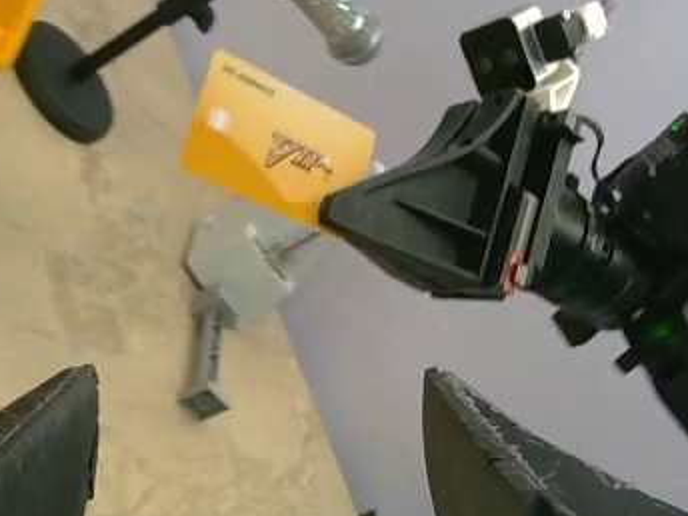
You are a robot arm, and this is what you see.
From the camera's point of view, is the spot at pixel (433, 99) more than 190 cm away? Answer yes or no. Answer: No.
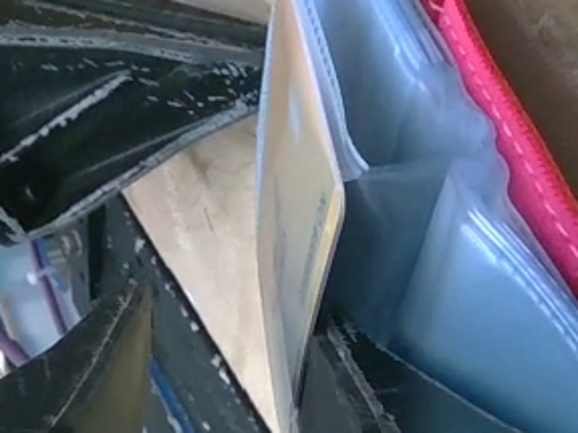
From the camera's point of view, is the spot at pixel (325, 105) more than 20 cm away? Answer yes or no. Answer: No.
